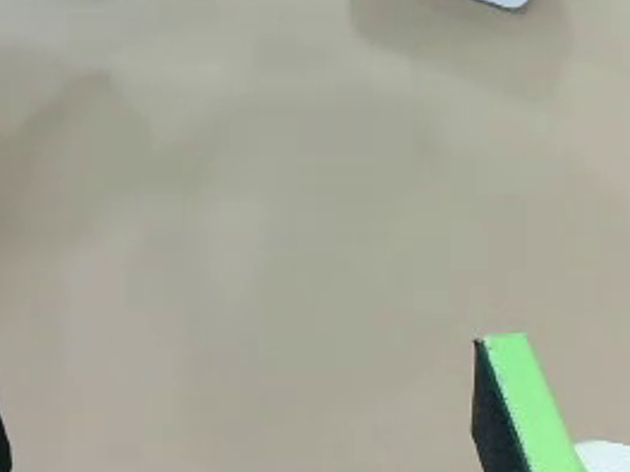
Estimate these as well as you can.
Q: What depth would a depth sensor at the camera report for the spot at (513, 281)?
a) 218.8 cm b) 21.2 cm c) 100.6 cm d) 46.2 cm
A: d) 46.2 cm
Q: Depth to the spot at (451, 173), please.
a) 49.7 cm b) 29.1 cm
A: a) 49.7 cm
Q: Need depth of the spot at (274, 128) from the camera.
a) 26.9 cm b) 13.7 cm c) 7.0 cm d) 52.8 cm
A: d) 52.8 cm
